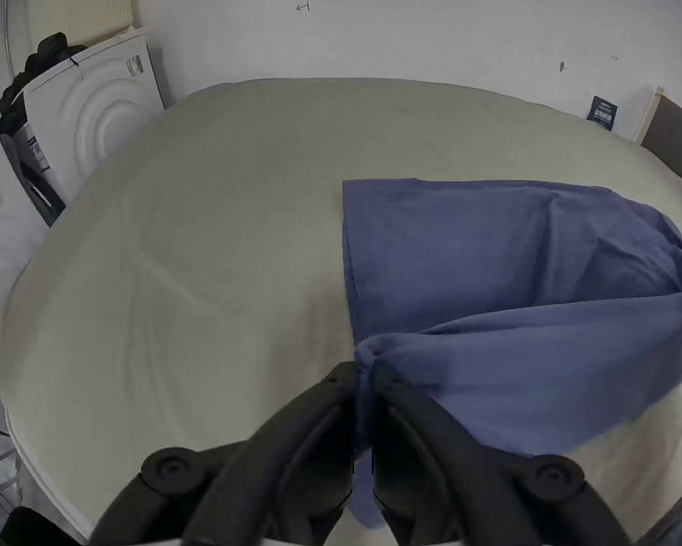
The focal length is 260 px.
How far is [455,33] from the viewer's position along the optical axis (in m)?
0.577

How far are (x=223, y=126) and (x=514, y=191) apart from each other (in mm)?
571

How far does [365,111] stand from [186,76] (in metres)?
0.889

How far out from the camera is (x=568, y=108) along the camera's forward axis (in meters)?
0.657

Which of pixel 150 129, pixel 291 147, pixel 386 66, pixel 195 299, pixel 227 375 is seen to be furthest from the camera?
pixel 386 66

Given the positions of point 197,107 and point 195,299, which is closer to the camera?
point 195,299

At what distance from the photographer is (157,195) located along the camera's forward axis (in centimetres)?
34.8

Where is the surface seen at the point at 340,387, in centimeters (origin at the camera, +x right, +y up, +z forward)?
(-0.1, -4.2, 9.2)

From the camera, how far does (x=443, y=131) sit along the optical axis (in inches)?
16.49

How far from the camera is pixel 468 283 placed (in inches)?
8.81

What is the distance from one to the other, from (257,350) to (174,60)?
122.6 cm

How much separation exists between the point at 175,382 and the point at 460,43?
3.624ft

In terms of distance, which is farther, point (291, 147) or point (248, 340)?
point (291, 147)

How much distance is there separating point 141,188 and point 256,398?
42.4 cm

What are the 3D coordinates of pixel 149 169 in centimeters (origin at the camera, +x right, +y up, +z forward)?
(-38.4, 19.3, 40.9)

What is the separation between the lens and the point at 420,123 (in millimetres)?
444

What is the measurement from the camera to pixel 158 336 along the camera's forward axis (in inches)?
8.37

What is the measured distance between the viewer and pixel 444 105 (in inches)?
20.57

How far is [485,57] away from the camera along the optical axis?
2.027ft

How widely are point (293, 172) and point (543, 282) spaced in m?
0.337

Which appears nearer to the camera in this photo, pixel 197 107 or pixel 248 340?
pixel 248 340

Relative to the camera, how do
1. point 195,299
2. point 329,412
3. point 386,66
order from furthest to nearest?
point 386,66, point 195,299, point 329,412

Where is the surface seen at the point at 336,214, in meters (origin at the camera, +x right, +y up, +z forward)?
(-0.006, 0.065, 0.289)
